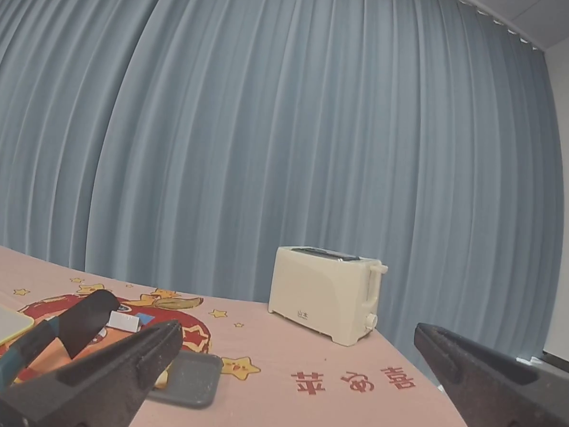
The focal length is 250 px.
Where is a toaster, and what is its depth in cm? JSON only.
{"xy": [327, 292], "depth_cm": 45.9}
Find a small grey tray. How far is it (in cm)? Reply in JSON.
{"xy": [193, 376], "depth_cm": 26.7}
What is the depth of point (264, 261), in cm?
110.1
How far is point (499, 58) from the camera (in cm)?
137.3
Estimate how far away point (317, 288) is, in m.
0.47
